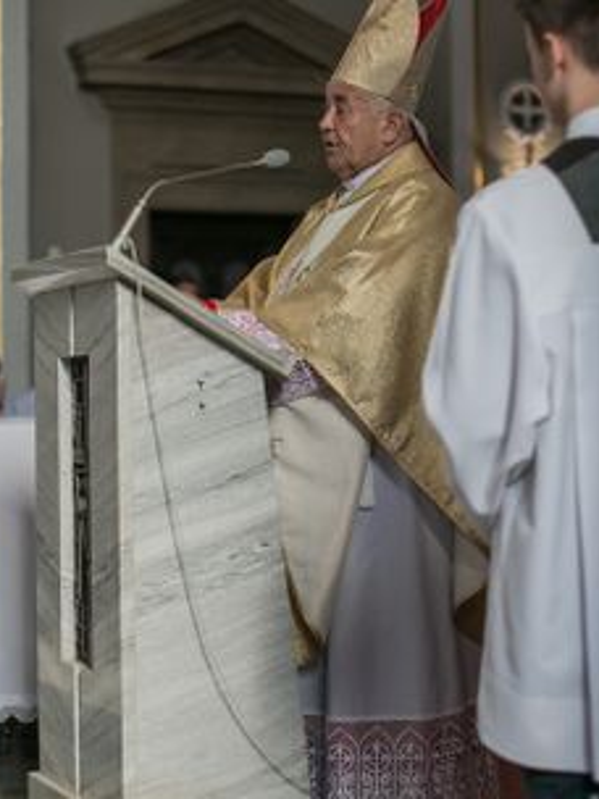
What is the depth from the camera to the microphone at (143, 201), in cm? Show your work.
Edge pixels: (109, 245), (285, 148)
Physical size across the view ≈ 35.0 cm
Size in pixels = sqrt((285 - 109)^2 + (245 - 148)^2) = 201 px
Focal length ≈ 1760 px
Depth = focal length * physical size / size in pixels = 1760 * 35.0 / 201 = 306.5 cm
